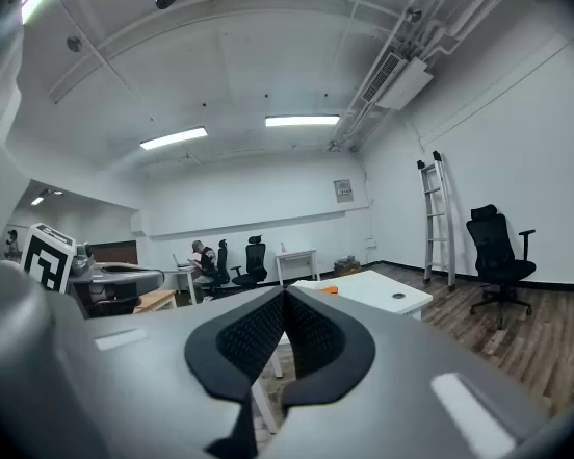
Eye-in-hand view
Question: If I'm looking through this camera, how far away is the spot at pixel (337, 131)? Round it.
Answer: 257 cm.

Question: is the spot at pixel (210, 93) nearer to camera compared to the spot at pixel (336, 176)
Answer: Yes.

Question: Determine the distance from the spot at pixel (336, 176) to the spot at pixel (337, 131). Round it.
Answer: 92 cm.

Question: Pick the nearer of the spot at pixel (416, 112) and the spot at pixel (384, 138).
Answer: The spot at pixel (416, 112).

